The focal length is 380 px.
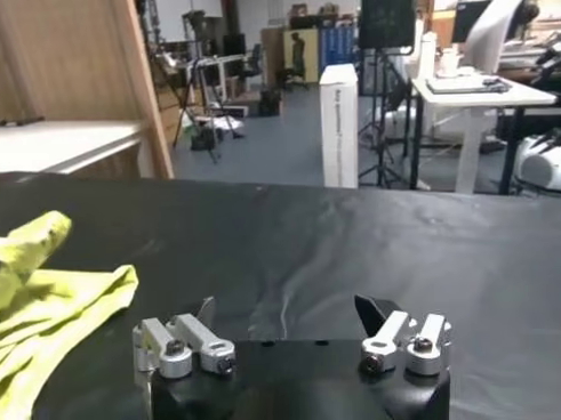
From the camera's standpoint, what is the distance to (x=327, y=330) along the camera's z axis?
0.342 meters

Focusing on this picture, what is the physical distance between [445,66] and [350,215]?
1.389m

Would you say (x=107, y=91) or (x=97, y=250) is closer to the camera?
(x=97, y=250)

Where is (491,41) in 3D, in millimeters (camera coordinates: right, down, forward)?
(1132, -902, 2052)

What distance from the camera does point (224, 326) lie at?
1.162 ft

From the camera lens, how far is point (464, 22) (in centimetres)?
300.0

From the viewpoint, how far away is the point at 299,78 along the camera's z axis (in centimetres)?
620.6

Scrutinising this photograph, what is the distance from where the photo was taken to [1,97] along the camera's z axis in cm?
200.2

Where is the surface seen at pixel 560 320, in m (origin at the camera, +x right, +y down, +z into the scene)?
(0.247, 0.097, 0.336)

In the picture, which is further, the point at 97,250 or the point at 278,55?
the point at 278,55

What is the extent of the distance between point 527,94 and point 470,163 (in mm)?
280

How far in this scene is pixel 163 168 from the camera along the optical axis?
1.332 meters

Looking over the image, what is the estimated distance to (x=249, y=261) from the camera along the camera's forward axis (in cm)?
45.3

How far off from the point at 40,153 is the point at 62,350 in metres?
0.918

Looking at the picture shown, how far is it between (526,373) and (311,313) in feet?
0.578

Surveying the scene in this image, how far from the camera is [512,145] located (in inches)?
81.41

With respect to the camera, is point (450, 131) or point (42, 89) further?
point (450, 131)
